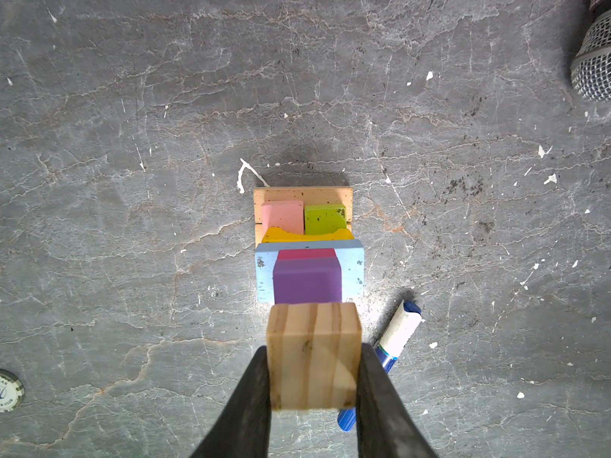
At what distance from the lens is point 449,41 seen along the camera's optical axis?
0.179m

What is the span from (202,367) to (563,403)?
36.4cm

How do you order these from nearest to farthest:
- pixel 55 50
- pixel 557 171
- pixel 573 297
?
pixel 55 50
pixel 557 171
pixel 573 297

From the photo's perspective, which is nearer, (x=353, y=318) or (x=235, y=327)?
(x=353, y=318)

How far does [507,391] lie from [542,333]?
0.065 meters

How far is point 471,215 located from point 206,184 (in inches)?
8.69

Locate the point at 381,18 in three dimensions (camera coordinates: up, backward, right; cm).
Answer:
(14.2, -17.6, 5.5)

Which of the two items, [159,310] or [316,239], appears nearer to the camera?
[316,239]

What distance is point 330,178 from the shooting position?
203 mm

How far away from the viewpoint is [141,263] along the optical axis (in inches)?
8.68

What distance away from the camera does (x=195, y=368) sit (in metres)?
0.246

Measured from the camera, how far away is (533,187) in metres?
0.207

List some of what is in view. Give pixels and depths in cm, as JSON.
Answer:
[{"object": "purple block", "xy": [306, 280], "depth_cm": 11.3}, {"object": "tan cube", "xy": [312, 357], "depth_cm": 8.1}]

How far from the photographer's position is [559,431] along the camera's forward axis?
270 millimetres

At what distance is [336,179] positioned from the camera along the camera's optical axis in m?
0.203

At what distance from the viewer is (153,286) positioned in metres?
0.226

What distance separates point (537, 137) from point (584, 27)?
0.078 meters

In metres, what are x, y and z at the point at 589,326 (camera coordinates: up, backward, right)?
(-0.088, -0.240, 0.273)
